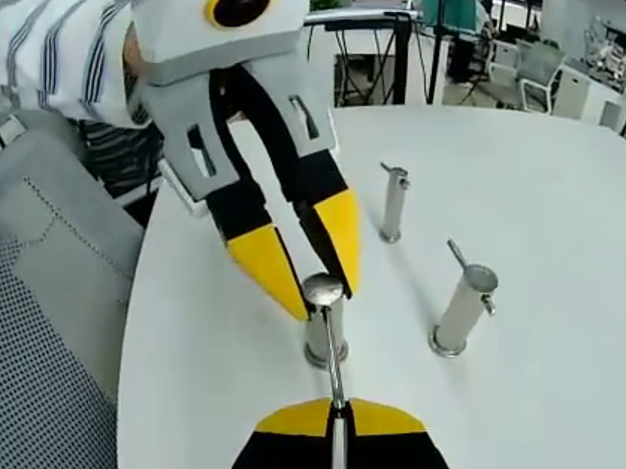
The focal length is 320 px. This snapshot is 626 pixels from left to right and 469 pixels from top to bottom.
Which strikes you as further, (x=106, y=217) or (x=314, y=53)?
(x=314, y=53)

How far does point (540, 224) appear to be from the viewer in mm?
273

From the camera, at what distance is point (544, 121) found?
54.9 cm

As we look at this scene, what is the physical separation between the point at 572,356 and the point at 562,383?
0.03m

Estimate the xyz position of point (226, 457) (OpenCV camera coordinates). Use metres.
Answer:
(-0.049, 0.120, 0.137)

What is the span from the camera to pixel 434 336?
0.18 metres

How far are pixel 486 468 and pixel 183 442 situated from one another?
0.571 ft

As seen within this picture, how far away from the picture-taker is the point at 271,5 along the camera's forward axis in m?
0.10

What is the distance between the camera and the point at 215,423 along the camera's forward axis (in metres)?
0.15

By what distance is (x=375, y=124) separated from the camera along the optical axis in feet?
1.50

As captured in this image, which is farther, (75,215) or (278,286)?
(75,215)

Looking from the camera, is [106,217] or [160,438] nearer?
[160,438]

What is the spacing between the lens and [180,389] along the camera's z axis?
0.17 meters

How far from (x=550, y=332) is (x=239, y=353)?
22.6 centimetres

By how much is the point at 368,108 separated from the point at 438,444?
0.51 m

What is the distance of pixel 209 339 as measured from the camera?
0.20 m

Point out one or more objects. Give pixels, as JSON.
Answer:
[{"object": "upright metal pin", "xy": [323, 318]}, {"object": "thin cotter pin", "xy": [335, 359]}]

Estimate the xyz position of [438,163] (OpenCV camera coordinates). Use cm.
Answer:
(15.4, -9.0, 36.4)
